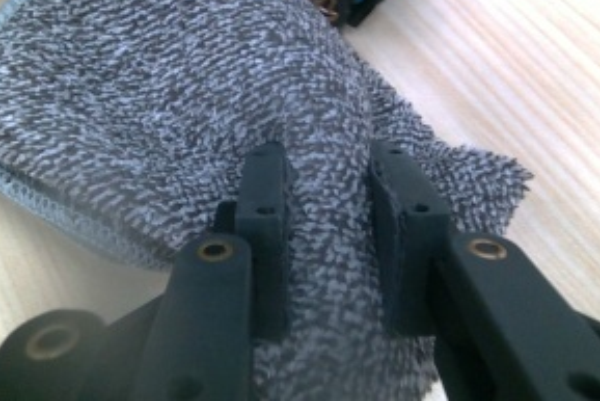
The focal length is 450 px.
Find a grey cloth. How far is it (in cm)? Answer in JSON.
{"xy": [156, 59], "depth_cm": 9.9}
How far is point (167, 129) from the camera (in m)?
0.10
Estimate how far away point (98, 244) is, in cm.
9.6
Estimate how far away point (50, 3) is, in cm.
9.7
